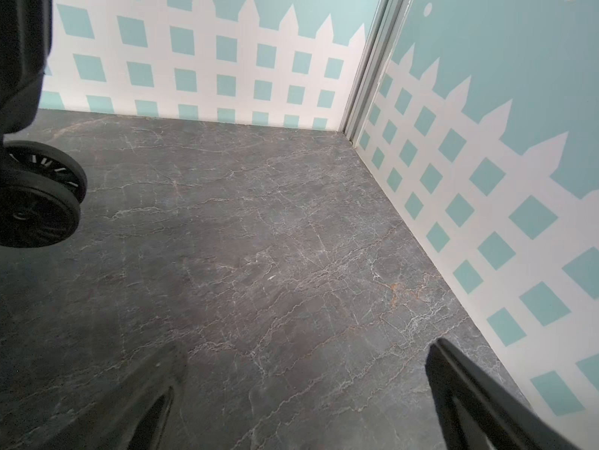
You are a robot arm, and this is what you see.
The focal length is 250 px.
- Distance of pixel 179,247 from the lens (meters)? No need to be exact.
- 0.24 meters
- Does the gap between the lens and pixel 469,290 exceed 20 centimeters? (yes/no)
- yes
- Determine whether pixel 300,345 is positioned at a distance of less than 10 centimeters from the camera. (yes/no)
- no
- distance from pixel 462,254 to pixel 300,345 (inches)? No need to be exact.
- 10 inches
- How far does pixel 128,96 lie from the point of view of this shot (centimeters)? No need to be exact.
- 39 centimeters
